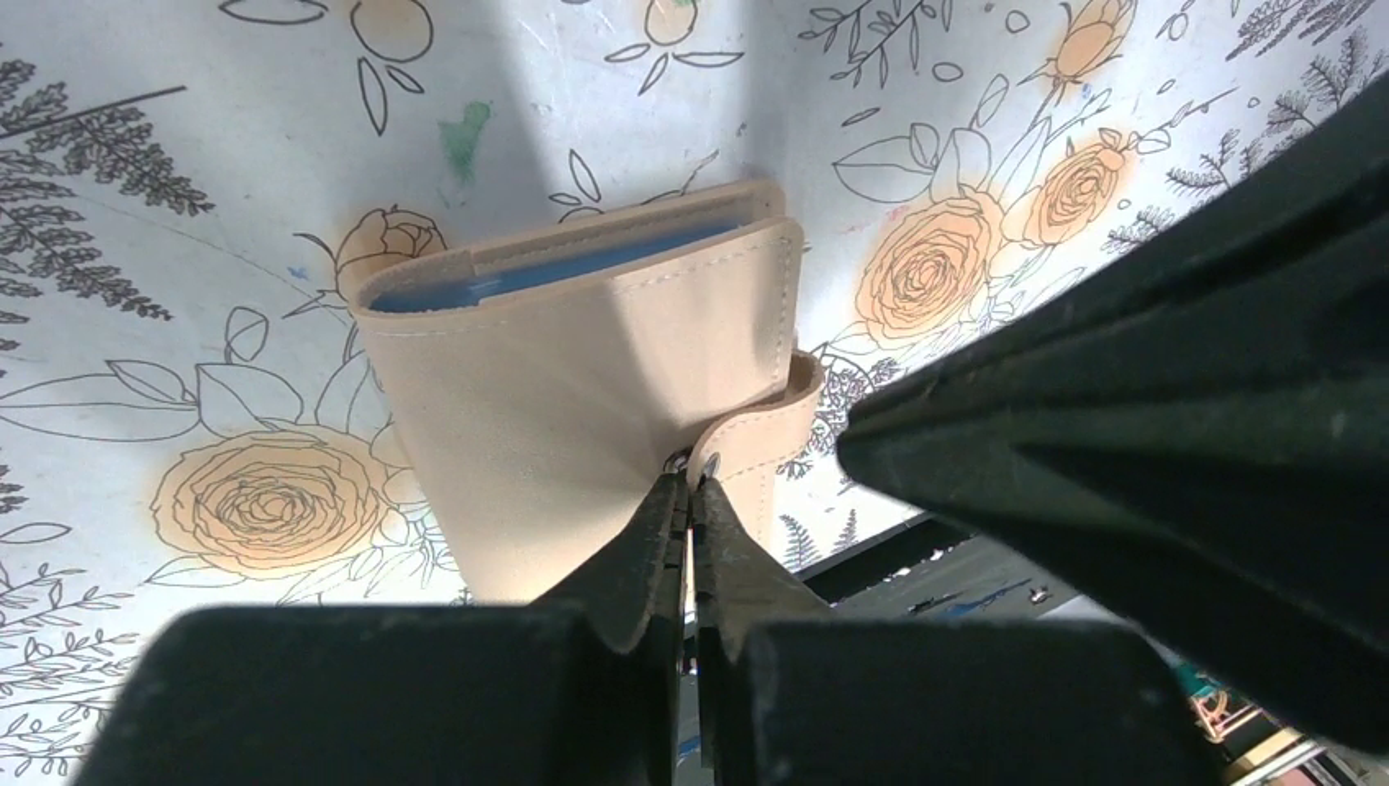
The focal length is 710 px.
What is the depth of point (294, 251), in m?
0.11
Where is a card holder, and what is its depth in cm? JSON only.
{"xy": [557, 393], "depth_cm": 12.0}
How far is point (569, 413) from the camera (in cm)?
12.3
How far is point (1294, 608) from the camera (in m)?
0.09
